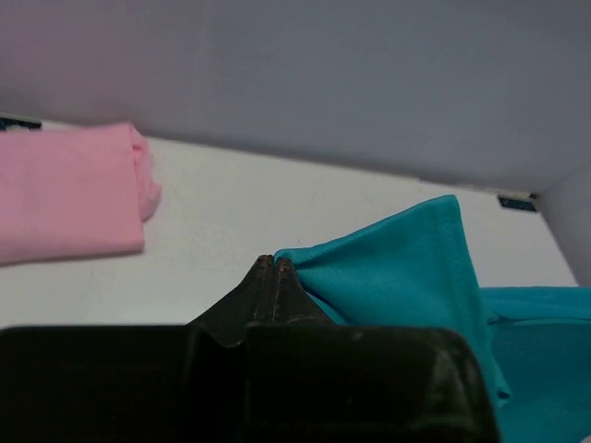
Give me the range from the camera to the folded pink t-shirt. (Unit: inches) 17.6 in.
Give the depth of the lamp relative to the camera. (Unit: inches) The camera can't see the lamp from here.
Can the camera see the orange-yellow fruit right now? Nope.
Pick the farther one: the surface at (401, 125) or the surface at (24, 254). The surface at (401, 125).
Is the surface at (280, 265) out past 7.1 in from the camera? Nope.
